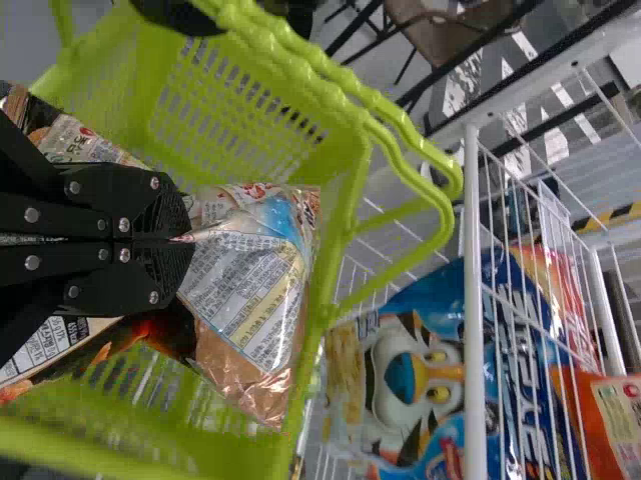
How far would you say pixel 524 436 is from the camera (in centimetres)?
35.6

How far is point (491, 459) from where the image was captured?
34.9 centimetres

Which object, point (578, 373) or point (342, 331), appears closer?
point (578, 373)

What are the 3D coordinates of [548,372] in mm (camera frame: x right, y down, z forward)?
(214, 130, 374)

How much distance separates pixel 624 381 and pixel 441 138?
0.270 metres

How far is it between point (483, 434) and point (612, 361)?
11.07 inches

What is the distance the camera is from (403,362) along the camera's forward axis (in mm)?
438

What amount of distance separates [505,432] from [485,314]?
0.113m

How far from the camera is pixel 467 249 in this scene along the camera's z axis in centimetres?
30.3

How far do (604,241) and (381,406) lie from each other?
0.339 meters

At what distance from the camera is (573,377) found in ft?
1.118

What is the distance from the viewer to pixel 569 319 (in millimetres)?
412

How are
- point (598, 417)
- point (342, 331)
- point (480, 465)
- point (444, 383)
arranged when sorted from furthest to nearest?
point (342, 331), point (444, 383), point (598, 417), point (480, 465)

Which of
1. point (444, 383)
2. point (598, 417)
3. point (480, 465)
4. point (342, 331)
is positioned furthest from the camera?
point (342, 331)

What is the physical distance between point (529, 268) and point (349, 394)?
0.252m

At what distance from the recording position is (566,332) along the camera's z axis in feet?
1.314

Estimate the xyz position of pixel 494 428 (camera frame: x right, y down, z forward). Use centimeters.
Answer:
(15.6, 17.7, 36.2)

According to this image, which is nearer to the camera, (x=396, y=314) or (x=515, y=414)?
(x=515, y=414)

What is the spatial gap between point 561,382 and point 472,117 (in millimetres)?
263

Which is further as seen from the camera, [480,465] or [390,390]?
[390,390]

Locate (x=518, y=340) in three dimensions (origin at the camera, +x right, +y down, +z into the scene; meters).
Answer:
(0.194, 0.104, 0.394)

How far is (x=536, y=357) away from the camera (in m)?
0.384

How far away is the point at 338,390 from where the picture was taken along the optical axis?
1.571 ft
